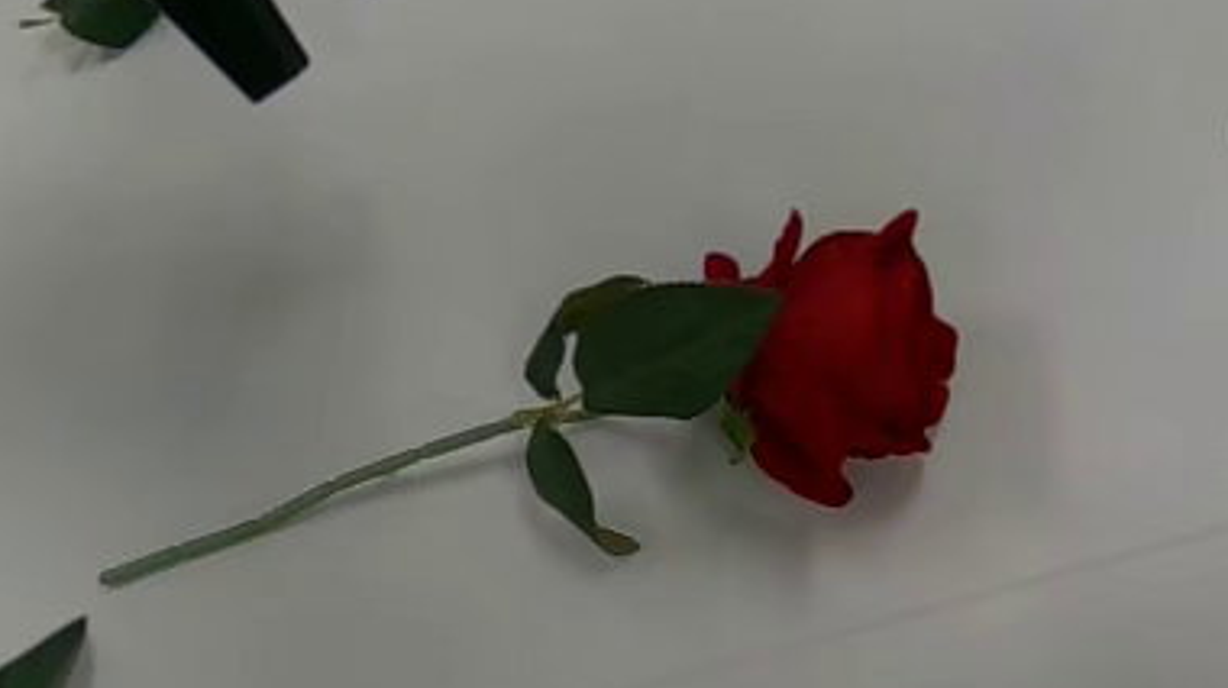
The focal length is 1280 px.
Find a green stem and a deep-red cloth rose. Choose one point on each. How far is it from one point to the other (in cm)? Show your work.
Green stem: pixel (557, 411), depth ≈ 43.4 cm
Deep-red cloth rose: pixel (854, 347), depth ≈ 37.0 cm
Difference across the image ≈ 9.0 cm
Depth difference = 43.4 − 37.0 = 6.4 cm
Total distance = √(difference across the image² + depth difference²) = √(9.0² + 6.4²) = 11.0 cm
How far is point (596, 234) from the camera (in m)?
0.493
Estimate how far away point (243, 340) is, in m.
0.512
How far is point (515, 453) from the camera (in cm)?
45.0
